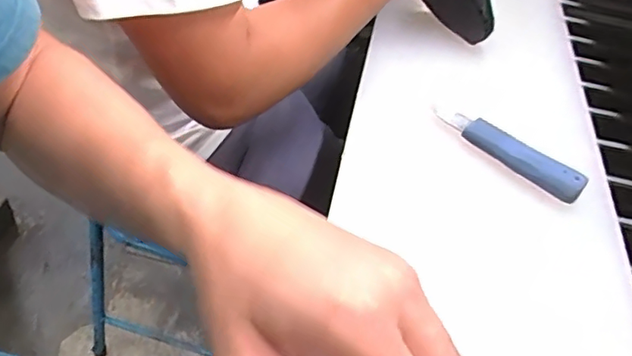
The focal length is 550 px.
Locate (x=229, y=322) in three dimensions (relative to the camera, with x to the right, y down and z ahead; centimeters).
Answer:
(-3.4, 5.7, 21.6)

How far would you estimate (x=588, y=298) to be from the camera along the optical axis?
50.7 cm

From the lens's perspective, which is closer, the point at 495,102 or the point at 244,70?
the point at 244,70

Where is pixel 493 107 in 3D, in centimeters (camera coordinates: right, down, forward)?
(25.0, -9.9, 78.3)

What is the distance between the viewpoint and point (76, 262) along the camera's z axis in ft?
4.374

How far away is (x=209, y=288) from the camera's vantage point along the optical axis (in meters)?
0.225

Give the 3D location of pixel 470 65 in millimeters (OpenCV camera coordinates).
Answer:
(204, -148, 733)

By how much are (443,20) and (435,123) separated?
0.684ft

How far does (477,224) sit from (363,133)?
403mm

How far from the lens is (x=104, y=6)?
403 mm

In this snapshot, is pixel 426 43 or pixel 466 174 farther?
pixel 426 43

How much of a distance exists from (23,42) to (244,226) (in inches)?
7.58

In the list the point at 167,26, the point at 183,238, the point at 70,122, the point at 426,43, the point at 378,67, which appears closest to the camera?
the point at 183,238

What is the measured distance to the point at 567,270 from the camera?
1.686ft

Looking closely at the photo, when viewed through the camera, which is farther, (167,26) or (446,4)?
(446,4)

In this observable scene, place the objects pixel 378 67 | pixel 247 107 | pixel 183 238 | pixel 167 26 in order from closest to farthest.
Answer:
pixel 183 238, pixel 167 26, pixel 247 107, pixel 378 67

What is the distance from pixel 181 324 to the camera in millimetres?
1153

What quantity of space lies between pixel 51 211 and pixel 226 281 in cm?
128.1

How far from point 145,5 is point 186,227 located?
0.229 m

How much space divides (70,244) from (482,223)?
1.094 m

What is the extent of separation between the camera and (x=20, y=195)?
133.6 cm

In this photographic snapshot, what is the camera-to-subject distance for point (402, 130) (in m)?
0.885

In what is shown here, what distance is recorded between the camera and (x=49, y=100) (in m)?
0.353
